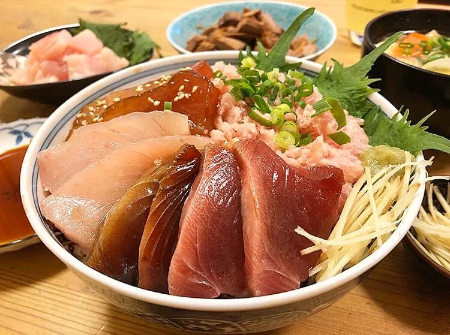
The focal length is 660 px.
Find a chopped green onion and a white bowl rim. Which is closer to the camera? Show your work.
Chopped green onion: pixel (332, 108), depth ≈ 31.1 cm
White bowl rim: pixel (182, 299), depth ≈ 23.9 cm
Comparison: 23.9 < 31.1
Closer to the camera: white bowl rim
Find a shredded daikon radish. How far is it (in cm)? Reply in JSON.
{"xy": [367, 217], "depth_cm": 28.2}
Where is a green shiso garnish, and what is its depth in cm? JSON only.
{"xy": [120, 40], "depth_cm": 51.2}
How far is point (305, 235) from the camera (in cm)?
26.0
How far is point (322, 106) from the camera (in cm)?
30.9
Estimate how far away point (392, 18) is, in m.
0.423
